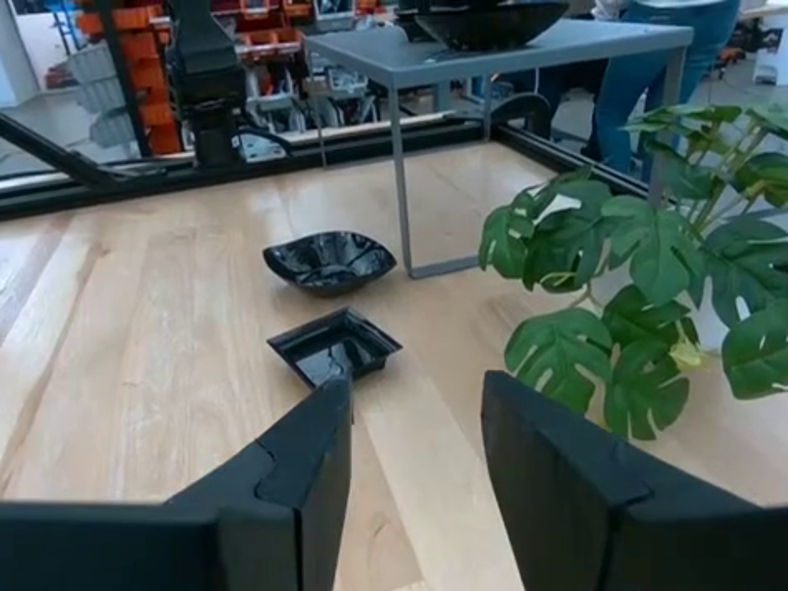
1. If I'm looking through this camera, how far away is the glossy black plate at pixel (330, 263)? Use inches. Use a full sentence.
The camera's distance to the glossy black plate at pixel (330, 263) comes out to 16.5 inches.
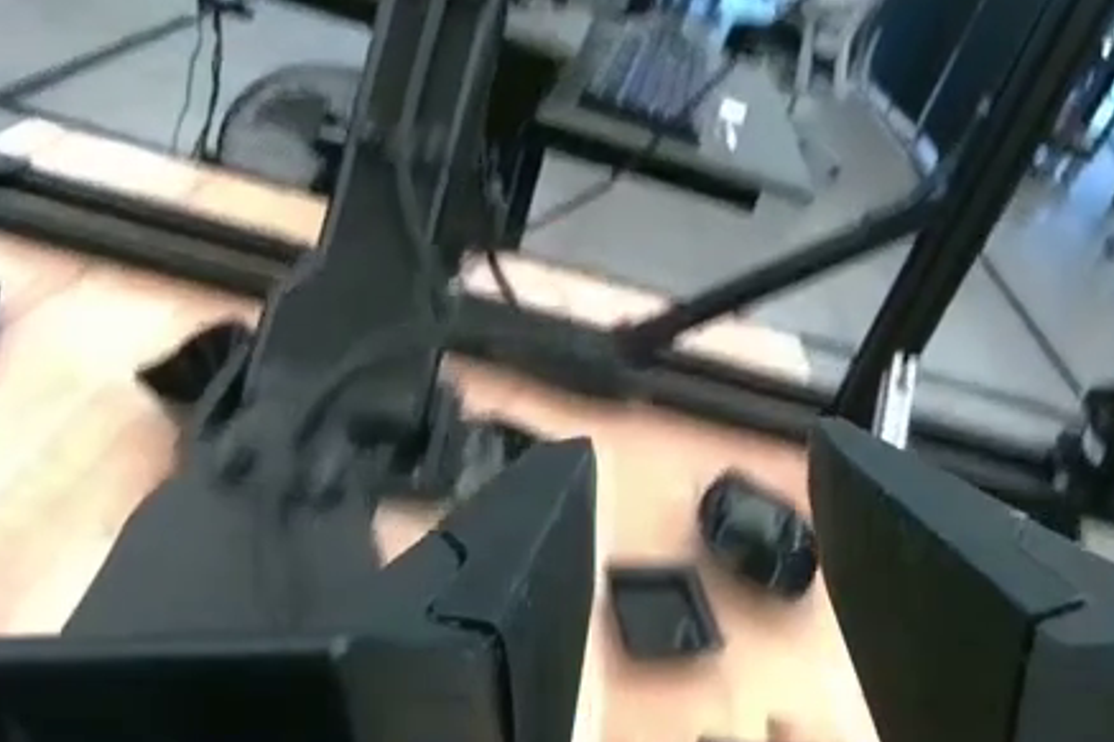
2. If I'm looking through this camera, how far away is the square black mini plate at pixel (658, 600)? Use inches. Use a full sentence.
The camera's distance to the square black mini plate at pixel (658, 600) comes out to 18.9 inches.
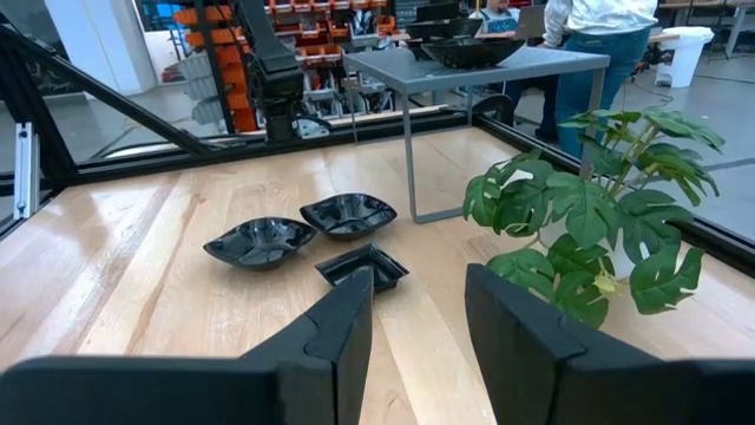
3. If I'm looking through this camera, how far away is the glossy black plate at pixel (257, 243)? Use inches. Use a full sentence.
The camera's distance to the glossy black plate at pixel (257, 243) comes out to 14.9 inches.
